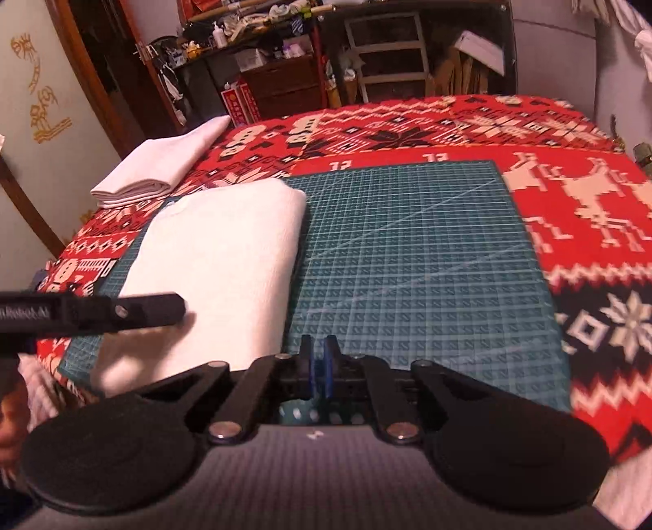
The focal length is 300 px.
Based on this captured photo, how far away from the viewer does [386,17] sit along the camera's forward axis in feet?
4.193

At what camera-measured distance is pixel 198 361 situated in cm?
15.8

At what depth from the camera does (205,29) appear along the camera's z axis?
1.472 metres

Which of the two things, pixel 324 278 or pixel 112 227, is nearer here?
pixel 324 278

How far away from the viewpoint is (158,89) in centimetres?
160.9

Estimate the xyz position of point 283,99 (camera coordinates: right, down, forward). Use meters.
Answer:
(-0.194, -1.068, 1.693)

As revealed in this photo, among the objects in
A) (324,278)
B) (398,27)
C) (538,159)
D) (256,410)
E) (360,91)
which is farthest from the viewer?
(360,91)

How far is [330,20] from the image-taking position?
1158mm

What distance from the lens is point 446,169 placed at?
0.933ft

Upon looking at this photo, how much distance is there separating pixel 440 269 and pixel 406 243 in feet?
0.124

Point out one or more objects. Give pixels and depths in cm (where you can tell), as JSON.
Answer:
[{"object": "cloth", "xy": [220, 265], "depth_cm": 20.5}, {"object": "blanket", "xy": [571, 196]}]

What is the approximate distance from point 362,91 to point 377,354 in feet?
6.367

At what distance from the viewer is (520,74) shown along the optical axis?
99.9 cm

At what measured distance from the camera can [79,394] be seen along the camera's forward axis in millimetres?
217

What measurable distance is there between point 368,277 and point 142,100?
2.961 metres

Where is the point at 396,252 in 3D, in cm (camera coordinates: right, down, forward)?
(6.3, -1.2, 22.6)

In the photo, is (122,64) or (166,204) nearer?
(166,204)

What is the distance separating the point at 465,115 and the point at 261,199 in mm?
344
